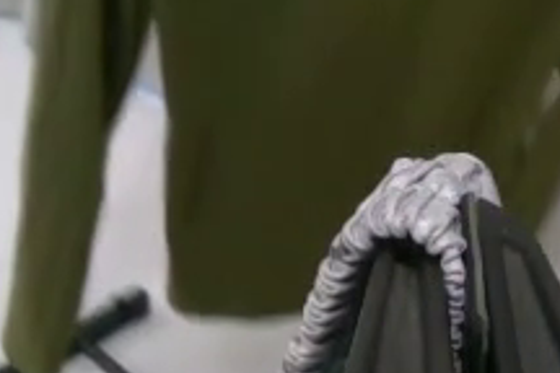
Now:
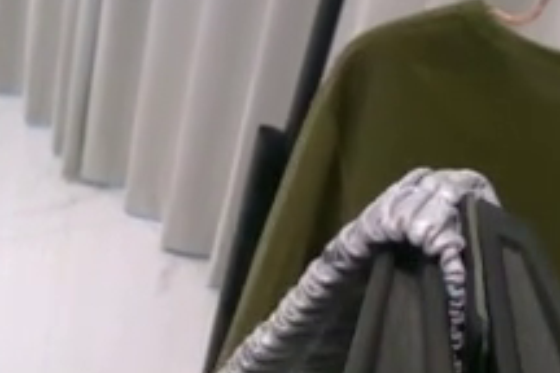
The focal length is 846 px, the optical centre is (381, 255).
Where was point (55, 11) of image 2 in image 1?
out of view
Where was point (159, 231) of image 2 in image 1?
out of view
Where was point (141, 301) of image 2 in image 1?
out of view
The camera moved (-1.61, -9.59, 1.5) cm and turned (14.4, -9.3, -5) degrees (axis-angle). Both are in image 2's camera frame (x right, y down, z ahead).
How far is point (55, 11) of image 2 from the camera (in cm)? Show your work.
Same point in image 1: out of view, so can't triangulate
Estimated depth ≈ 210.7 cm
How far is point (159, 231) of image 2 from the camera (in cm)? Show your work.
Same point in image 1: out of view, so can't triangulate
Estimated depth ≈ 200.4 cm
